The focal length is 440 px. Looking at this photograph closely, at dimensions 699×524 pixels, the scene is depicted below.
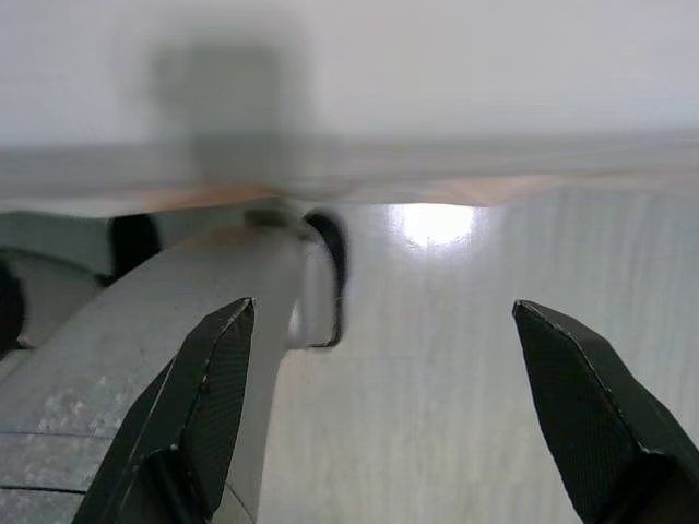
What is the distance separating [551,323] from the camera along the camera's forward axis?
9.5 cm

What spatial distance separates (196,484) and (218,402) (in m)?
0.014

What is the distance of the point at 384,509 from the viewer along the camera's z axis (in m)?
0.679

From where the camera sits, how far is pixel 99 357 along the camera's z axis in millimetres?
126

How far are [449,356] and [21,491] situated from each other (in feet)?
1.942

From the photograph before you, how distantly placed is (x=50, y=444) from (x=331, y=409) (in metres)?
0.592

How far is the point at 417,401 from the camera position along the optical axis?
660 mm

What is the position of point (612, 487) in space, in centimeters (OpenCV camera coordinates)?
(4.3, 3.7, 7.2)

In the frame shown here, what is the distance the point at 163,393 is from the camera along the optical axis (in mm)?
75

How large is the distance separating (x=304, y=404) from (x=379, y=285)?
0.725 feet

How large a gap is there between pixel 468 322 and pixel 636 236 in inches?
9.81

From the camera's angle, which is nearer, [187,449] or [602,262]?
[187,449]

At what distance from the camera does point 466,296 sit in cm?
62.1

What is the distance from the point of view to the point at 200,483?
0.073m

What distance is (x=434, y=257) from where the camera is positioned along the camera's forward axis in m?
0.598

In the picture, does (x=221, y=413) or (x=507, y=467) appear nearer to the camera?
(x=221, y=413)

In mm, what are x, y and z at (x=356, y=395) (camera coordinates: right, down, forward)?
(10, 205, 656)

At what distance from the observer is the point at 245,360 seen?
0.344 feet

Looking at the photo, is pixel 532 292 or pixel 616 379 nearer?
pixel 616 379

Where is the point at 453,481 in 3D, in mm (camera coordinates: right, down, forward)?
(159, 343, 672)

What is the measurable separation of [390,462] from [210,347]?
667 mm
